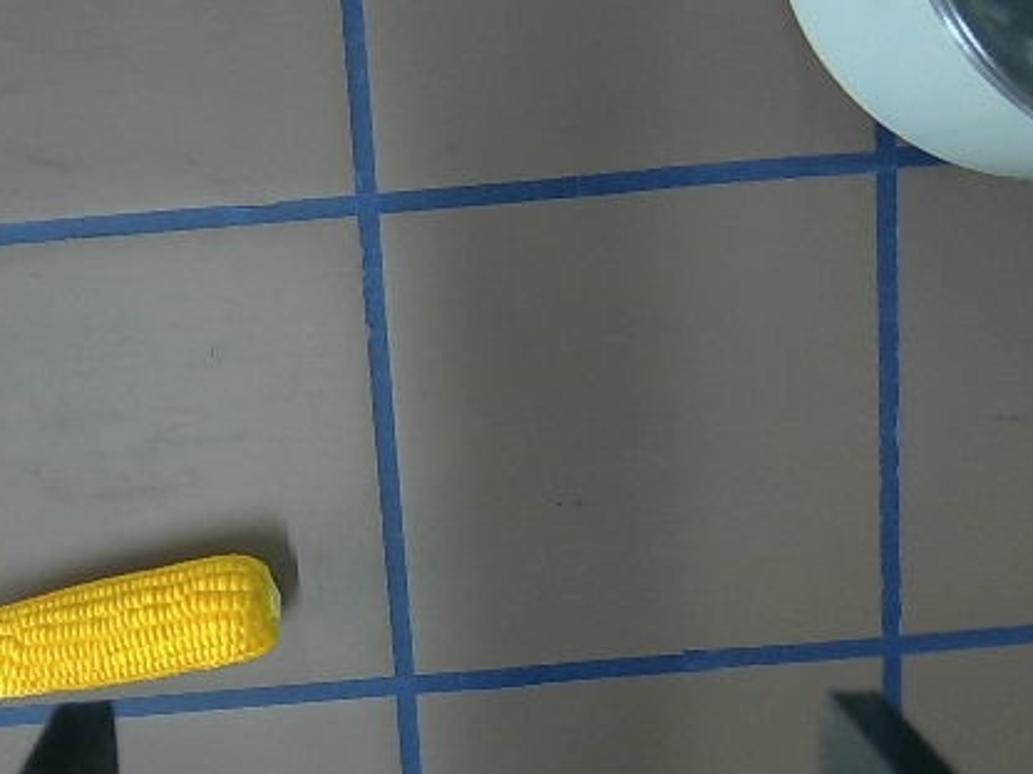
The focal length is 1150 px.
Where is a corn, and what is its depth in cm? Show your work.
Location: (199, 616)
Opposite edges: (77, 586), (97, 688)
Span in pixels = sqrt((97 - 77)**2 + (688 - 586)**2) = 104 px
True span ~ 4.7 cm
Depth = focal length * true span / span in pixels = 1150 * 4.7 / 104 = 52.0 cm
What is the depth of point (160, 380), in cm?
54.3
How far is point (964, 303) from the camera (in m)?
0.535
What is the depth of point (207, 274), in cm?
53.5
